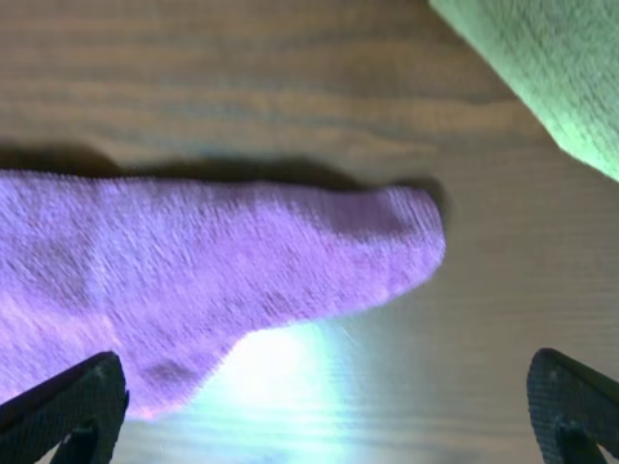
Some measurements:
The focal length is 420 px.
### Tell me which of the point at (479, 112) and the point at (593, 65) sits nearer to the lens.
the point at (593, 65)

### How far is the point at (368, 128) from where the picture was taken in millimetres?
196 millimeters

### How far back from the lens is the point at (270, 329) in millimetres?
231 millimeters

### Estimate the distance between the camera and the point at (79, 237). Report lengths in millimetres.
213 millimeters

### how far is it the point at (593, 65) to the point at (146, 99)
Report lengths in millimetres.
193 millimeters

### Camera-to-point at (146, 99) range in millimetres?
200 millimeters

